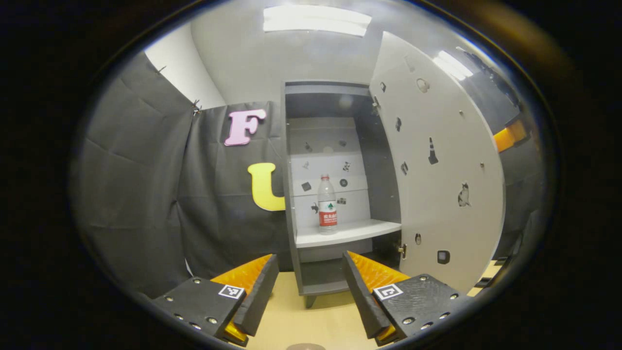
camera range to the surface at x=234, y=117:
93.6cm
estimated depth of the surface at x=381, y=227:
45.7cm
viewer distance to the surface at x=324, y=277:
44.4cm
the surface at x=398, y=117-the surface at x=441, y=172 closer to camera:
The surface at x=441, y=172
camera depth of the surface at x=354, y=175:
70.8cm
